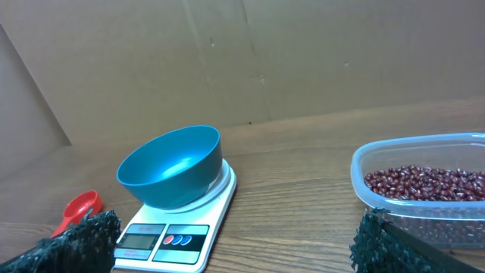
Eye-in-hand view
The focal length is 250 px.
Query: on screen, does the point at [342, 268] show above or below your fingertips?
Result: The point at [342, 268] appears below the fingertips in the photo.
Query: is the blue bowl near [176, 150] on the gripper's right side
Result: no
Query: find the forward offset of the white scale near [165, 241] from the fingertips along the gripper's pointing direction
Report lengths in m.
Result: It's 0.171 m.
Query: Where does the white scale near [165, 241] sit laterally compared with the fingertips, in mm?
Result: For the white scale near [165, 241]: 103 mm left.
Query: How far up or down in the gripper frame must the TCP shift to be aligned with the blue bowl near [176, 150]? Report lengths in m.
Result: Go 0.148 m down.
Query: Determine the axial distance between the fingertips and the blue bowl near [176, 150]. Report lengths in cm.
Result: About 33.9 cm.
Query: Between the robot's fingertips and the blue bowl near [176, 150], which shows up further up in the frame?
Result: The blue bowl near [176, 150] is further up in the frame.
